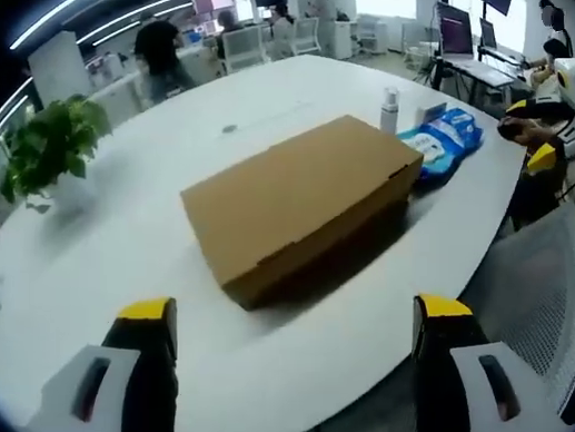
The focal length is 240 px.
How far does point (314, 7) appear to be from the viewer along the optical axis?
242.5 centimetres

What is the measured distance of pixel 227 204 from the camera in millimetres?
265

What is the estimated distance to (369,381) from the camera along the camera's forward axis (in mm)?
194

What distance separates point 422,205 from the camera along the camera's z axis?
13.08 inches

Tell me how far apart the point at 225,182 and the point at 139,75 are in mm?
3256

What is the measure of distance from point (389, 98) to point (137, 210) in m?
0.547

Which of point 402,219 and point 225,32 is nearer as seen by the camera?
point 402,219

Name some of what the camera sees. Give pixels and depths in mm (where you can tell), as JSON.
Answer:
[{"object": "mesh chair", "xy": [543, 287]}, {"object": "white table", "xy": [154, 254], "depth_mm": 340}, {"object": "brown cardboard shoe box", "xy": [298, 204], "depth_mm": 251}]

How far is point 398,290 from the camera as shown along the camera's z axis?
10.11 inches

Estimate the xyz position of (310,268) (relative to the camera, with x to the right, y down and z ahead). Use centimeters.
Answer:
(3.0, 6.8, 29.6)

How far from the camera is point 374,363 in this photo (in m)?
0.207

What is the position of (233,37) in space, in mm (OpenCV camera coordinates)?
(-612, -1891, 1929)

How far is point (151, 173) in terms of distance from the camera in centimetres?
49.7

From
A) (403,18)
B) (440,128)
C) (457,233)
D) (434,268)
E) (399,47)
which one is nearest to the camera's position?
(434,268)

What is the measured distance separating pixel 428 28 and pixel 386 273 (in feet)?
15.977

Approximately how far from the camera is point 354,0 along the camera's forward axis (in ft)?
10.742

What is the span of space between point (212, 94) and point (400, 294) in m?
0.909

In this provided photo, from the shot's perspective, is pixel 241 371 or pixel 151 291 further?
pixel 151 291
